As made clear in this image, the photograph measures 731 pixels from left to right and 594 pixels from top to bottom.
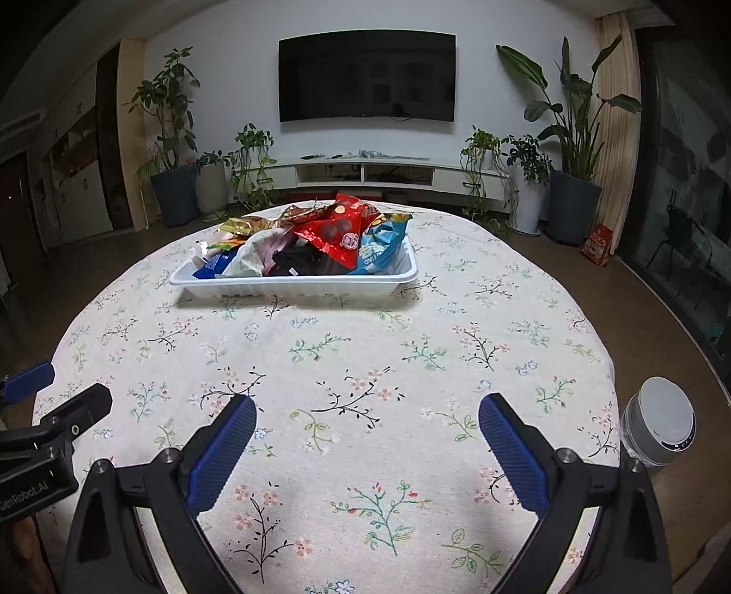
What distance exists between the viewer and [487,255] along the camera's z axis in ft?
1.148

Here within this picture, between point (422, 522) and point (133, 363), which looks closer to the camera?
point (422, 522)

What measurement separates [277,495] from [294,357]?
4.07 inches

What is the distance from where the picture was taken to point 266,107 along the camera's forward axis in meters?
1.738

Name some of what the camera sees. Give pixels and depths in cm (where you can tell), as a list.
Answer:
- wall television [365, 74]: 158.4 cm
- grey-lidded jar [659, 419]
- floral-clothed worktop [346, 366]: 19.4 cm
- white tray [291, 284]: 24.2 cm

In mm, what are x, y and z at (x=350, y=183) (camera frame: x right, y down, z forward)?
(-101, -790, 1860)

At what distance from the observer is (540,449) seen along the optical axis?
64mm

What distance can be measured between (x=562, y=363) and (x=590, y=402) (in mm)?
43

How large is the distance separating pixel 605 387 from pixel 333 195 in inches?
79.89

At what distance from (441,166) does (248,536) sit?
1.960 meters

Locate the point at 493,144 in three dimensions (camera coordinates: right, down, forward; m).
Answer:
(0.870, -1.065, 1.609)

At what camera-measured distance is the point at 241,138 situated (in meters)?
1.710

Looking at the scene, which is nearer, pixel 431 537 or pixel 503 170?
pixel 431 537

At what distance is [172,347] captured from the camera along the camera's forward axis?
0.665 ft

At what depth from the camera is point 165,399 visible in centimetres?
15.6

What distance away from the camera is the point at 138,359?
18.6 centimetres

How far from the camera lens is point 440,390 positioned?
0.175 metres

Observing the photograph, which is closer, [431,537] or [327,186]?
[431,537]
